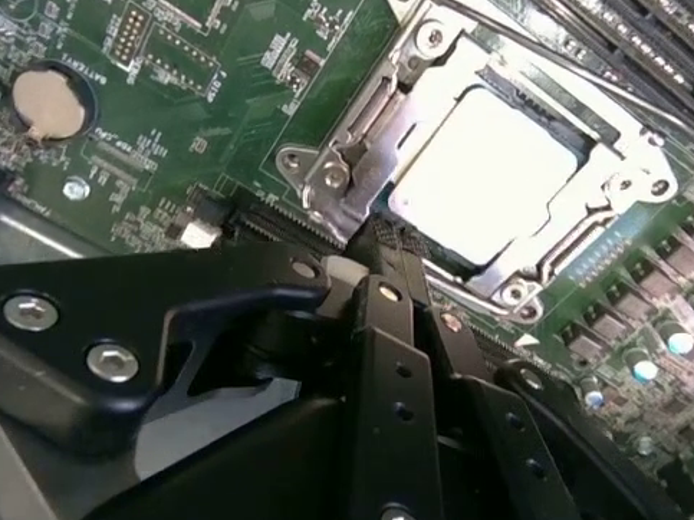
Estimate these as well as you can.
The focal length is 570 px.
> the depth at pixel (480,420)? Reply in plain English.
The z-distance from the camera to pixel (480,420) is 9.0cm.
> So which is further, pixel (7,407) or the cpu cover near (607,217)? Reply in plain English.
Between pixel (7,407) and the cpu cover near (607,217), the one lying at greater depth is the cpu cover near (607,217).
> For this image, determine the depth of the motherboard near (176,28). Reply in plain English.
Seen from the camera, the motherboard near (176,28) lies at a depth of 15.5cm.
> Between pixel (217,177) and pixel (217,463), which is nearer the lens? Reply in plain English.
Of pixel (217,463) and pixel (217,177), nearest the camera position is pixel (217,463).
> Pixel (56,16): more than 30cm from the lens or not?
No.
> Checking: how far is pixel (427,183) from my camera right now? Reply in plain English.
In camera coordinates, pixel (427,183) has a depth of 16.4cm.
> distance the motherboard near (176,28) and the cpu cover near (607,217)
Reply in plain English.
The estimated distance from the cpu cover near (607,217) to the motherboard near (176,28) is 13.4cm.
